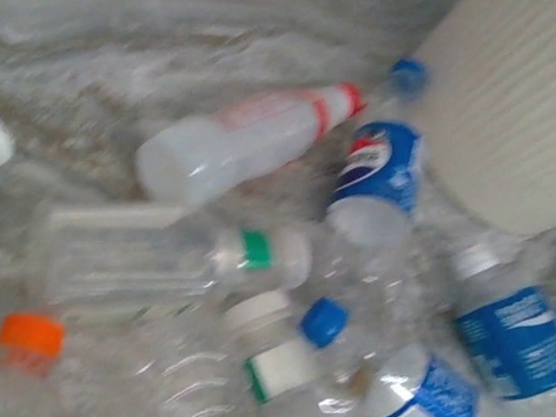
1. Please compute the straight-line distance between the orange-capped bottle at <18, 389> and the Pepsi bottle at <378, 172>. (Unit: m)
0.267 metres.
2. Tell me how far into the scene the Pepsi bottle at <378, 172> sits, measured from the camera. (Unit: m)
0.383 metres.
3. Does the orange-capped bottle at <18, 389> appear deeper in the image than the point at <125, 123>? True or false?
False.
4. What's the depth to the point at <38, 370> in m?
0.238 metres.
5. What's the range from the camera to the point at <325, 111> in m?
0.398 metres.
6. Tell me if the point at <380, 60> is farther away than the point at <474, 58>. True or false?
True.
